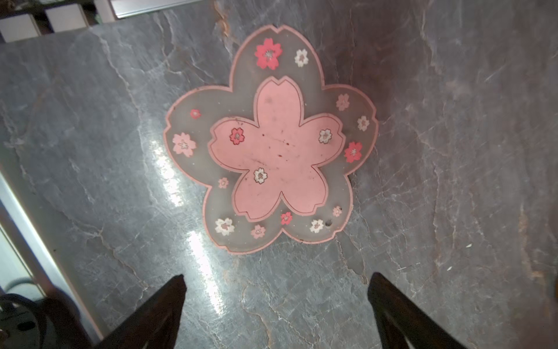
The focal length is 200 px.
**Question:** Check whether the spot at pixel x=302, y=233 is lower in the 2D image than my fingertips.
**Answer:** no

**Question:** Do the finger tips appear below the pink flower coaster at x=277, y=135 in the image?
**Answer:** yes

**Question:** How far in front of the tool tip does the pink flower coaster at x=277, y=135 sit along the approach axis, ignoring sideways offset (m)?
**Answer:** 0.079 meters

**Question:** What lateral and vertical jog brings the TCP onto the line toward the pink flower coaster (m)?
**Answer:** 0.002 meters to the right / 0.046 meters up

